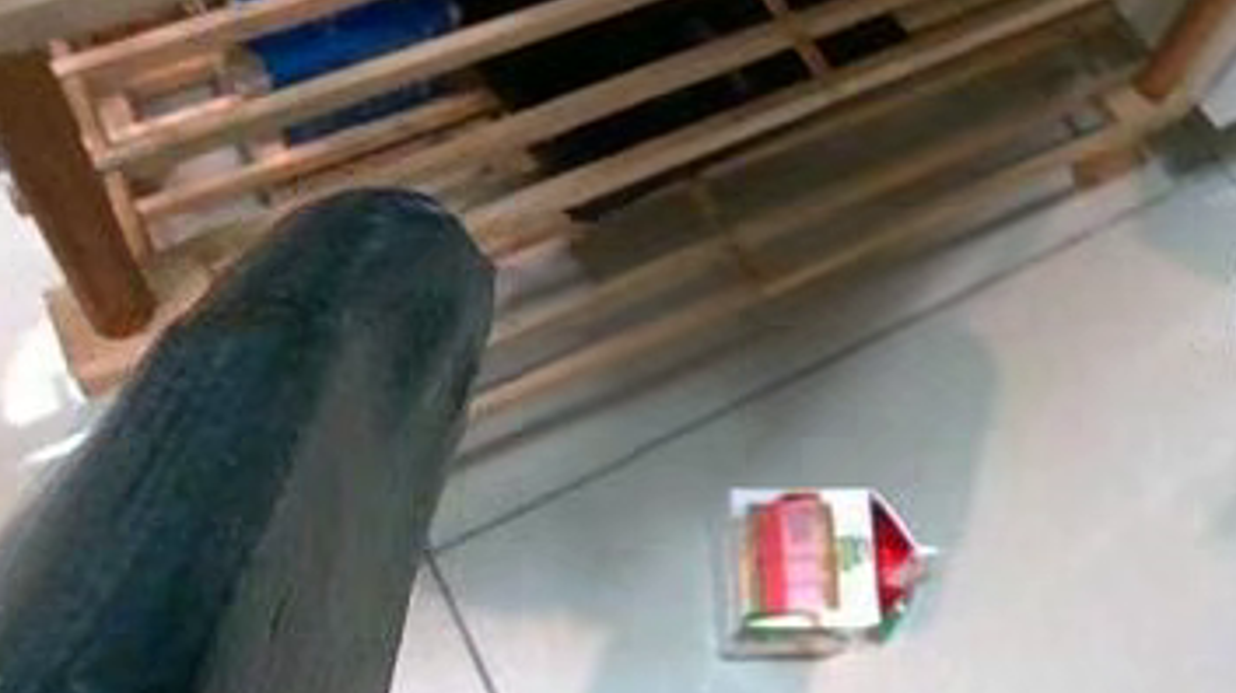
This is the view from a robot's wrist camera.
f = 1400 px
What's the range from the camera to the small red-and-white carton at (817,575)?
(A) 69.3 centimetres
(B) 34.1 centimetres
(A) 69.3 centimetres
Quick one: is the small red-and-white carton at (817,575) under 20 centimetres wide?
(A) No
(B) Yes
(B) Yes
